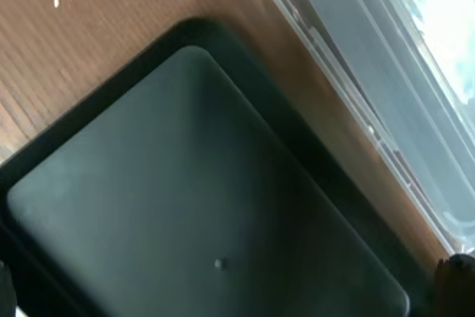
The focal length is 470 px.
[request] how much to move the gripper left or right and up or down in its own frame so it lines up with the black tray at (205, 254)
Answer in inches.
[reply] 0.4 inches left, 5.6 inches down
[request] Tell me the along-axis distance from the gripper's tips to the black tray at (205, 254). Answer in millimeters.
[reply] 162 millimeters
